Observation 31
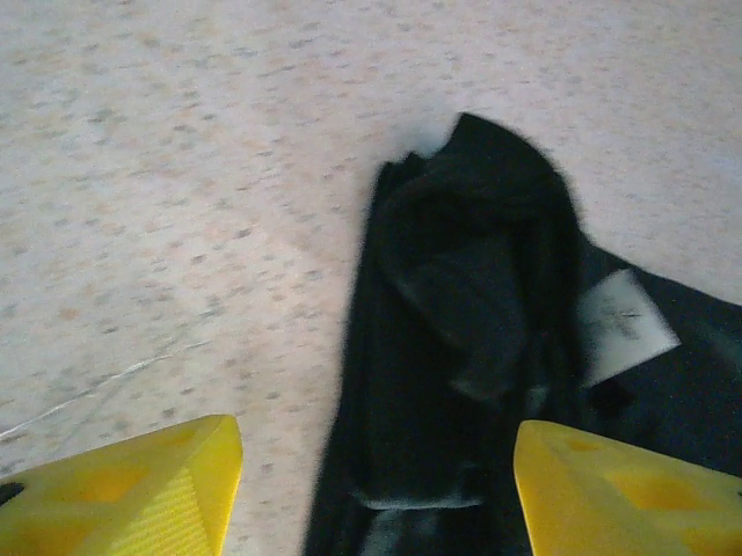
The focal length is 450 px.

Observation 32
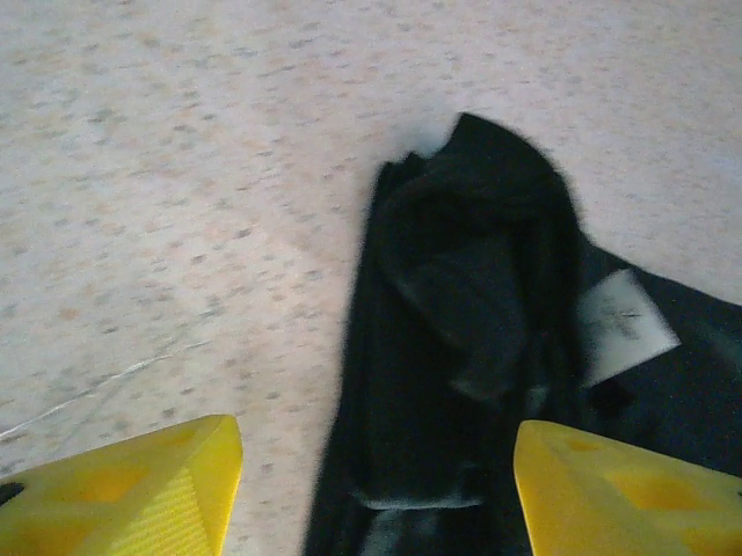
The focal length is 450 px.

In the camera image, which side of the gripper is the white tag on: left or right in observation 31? right
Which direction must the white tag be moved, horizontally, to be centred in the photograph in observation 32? left
